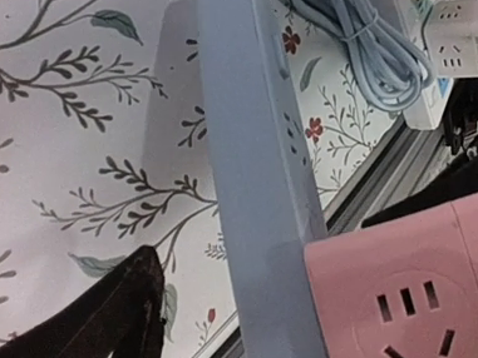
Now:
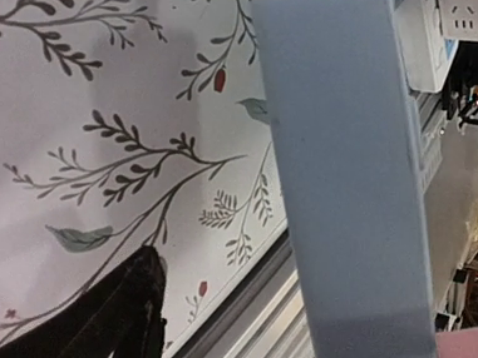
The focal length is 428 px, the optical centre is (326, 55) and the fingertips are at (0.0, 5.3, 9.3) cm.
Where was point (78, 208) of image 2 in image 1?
[96, 239]
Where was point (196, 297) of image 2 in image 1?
[205, 322]
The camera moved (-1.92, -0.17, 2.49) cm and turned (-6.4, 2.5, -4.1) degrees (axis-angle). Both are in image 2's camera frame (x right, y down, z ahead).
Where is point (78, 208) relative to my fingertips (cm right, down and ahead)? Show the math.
Match in image 1: (96, 239)
Lens distortion: too large to triangulate
Depth by eye: about 12.8 cm
Right of the camera: about -8.8 cm
Down from the camera: about 5.4 cm
From the fingertips = (right, down, depth) - fingertips = (-8.8, 5.4, 12.8) - (0.0, 5.3, 9.3) = (-8.8, 0.1, 3.5) cm
Is that point where the fingertips would close? no
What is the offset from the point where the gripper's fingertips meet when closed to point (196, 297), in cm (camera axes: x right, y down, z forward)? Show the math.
Match in image 1: (205, 322)
Lens distortion: too large to triangulate
Depth by eye: about 17.8 cm
Right of the camera: about -6.3 cm
Down from the camera: about 11.7 cm
From the fingertips = (right, down, depth) - fingertips = (-6.3, 11.7, 17.8) - (0.0, 5.3, 9.3) = (-6.3, 6.4, 8.5) cm
Is that point where the fingertips would close? no
